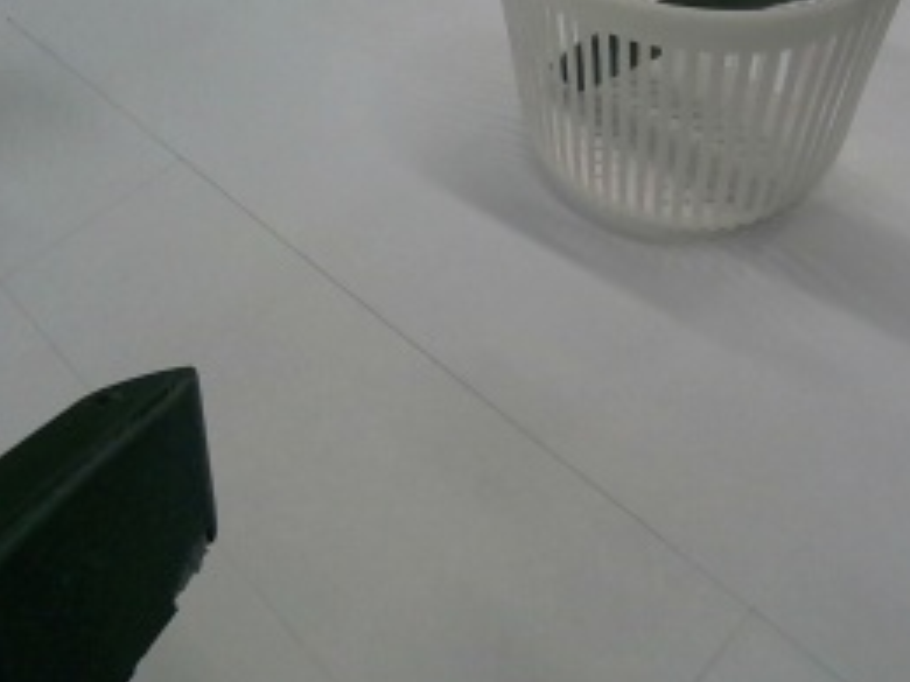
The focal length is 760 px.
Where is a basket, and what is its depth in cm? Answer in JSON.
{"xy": [687, 103], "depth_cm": 22.9}
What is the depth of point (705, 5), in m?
0.251
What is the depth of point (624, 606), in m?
0.213
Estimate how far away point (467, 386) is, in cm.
26.0
